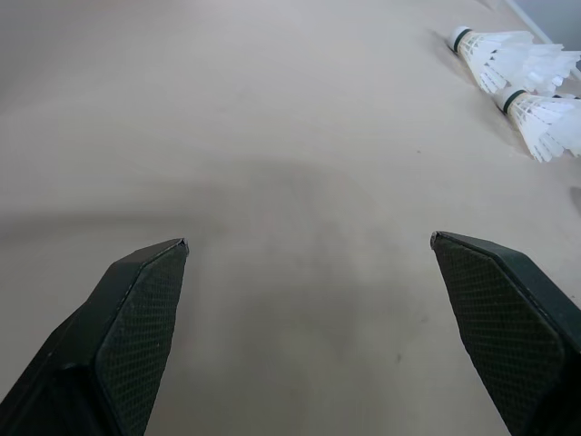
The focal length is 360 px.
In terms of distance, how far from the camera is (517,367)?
2.56 inches

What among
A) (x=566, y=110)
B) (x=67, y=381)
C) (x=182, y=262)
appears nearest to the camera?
(x=67, y=381)

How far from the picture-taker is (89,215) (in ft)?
0.358

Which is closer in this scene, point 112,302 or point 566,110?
point 112,302

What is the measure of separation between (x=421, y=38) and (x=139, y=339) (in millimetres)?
378

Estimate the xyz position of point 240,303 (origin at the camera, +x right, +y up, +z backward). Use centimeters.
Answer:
(-1.6, -2.7, -11.2)

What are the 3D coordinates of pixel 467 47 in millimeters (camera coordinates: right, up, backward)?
(173, 167, -346)

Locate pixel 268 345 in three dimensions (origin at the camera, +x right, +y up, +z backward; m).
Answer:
(-0.007, -0.039, -0.109)

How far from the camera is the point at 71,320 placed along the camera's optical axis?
62 mm

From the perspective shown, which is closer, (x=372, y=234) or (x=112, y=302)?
(x=112, y=302)

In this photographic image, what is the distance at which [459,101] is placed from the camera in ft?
1.002

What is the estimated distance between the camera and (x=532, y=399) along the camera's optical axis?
0.061 metres

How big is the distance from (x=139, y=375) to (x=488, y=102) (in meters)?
0.373

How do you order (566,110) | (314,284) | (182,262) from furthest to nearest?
1. (566,110)
2. (314,284)
3. (182,262)

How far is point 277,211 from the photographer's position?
143mm

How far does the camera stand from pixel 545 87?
331 mm

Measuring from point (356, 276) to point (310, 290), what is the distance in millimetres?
22

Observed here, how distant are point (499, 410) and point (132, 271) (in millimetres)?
79

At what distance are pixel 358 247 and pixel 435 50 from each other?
0.946 feet

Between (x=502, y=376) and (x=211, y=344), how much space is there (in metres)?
0.069

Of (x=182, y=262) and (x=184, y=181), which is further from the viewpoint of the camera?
(x=184, y=181)

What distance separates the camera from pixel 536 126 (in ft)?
0.994

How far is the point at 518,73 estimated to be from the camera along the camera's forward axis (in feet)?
1.083
